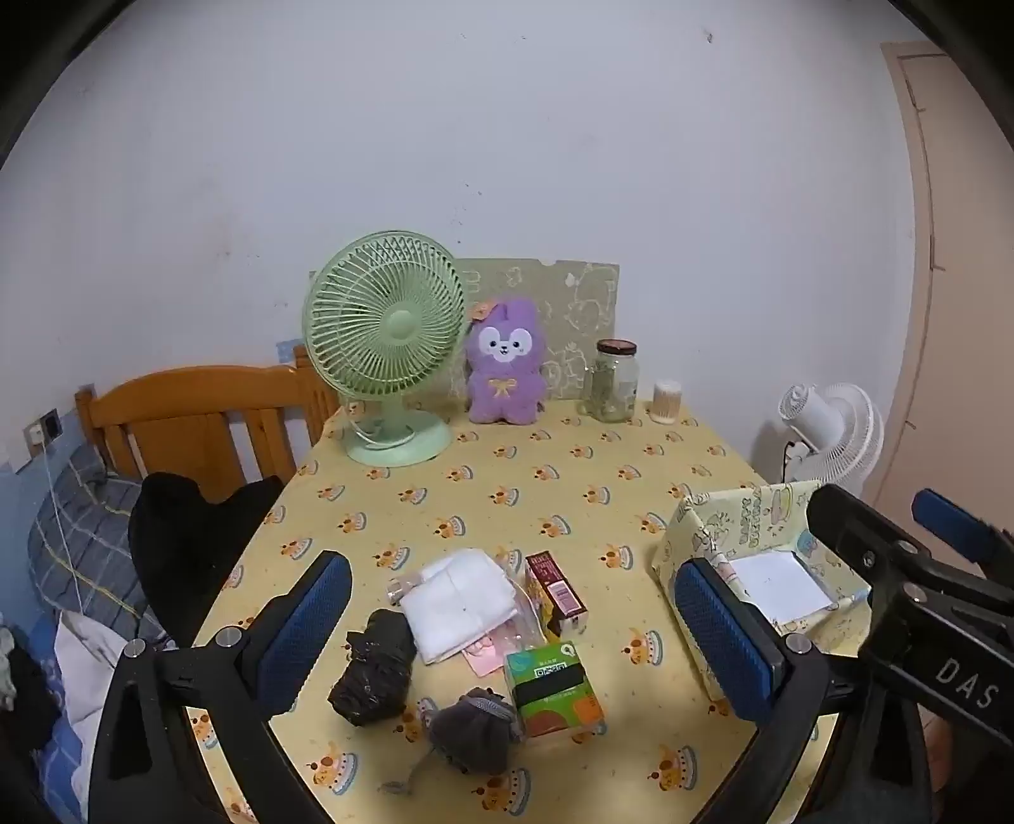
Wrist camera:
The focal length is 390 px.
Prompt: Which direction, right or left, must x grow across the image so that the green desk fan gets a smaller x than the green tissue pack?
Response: right

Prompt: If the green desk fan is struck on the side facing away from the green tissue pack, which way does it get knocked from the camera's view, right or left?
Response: right

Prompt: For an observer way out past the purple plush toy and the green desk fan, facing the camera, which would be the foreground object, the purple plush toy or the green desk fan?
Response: the purple plush toy

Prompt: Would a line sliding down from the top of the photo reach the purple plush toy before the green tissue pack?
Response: yes

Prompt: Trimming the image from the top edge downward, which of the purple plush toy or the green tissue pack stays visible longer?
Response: the green tissue pack

